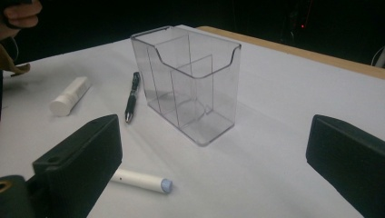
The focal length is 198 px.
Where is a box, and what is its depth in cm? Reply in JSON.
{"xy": [191, 82], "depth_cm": 17.9}
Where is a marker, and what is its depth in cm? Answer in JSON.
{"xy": [141, 180], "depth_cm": 18.1}
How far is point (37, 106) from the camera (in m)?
0.314
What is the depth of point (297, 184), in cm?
17.9
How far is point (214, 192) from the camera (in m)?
0.178
